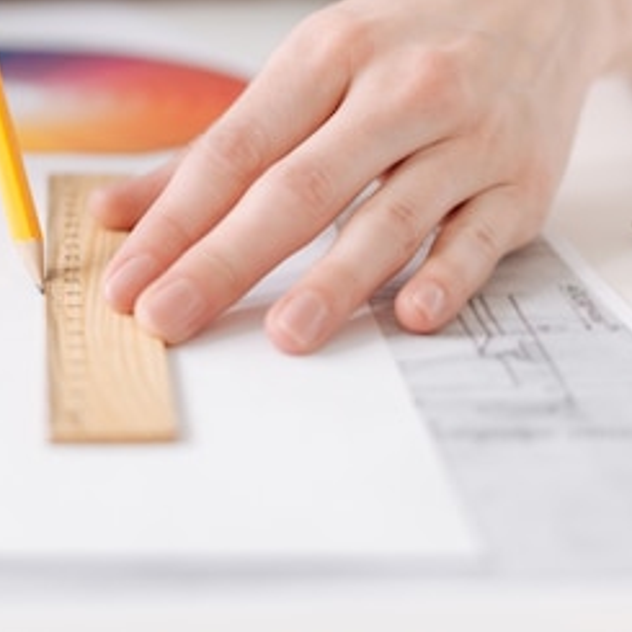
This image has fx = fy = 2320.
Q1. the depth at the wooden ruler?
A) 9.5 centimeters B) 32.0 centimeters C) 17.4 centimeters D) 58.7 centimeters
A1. D) 58.7 centimeters

